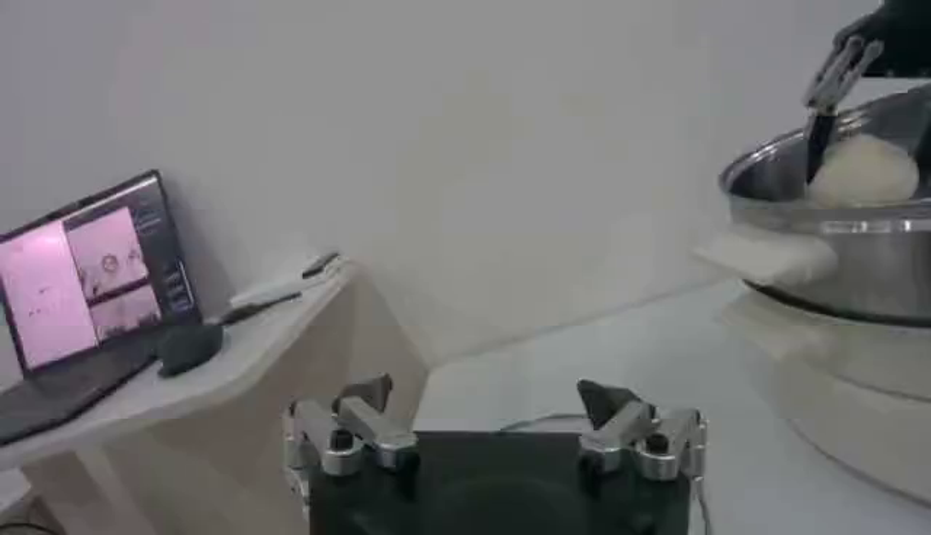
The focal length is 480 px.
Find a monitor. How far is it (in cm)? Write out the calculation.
Location: (95, 285)
Opposite edges: (70, 205), (111, 341)
Size in the image = sqrt((111 - 70)**2 + (341 - 205)**2) = 142 px
Real size ~ 24.6 cm
Distance = focal length * real size / size in the image = 480 * 24.6 / 142 = 83.2 cm
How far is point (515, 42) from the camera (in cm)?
64.9
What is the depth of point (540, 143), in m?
0.684
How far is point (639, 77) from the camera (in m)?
0.636
